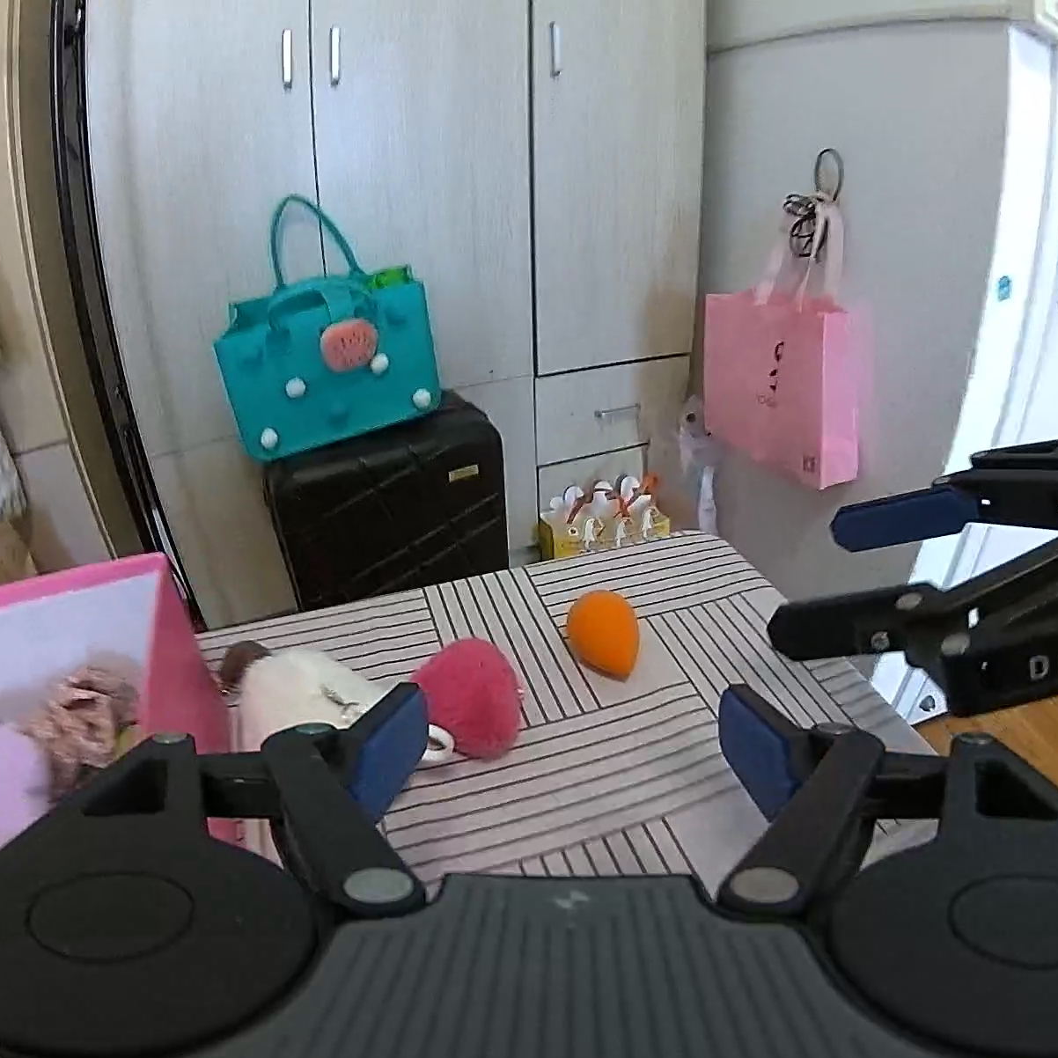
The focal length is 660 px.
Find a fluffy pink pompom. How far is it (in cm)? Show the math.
Location: (467, 685)
Opposite edges: (440, 652), (510, 746)
Size in the image = sqrt((510 - 440)**2 + (746 - 652)**2) = 117 px
True size ~ 5.7 cm
Distance = focal length * true size / size in the image = 660 * 5.7 / 117 = 32.2 cm
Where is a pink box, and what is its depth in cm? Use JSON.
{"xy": [106, 613], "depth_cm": 25.5}
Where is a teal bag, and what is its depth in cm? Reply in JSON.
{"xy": [331, 359], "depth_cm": 76.6}
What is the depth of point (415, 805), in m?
0.280
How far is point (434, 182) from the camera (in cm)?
87.0
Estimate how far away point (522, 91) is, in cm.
83.8
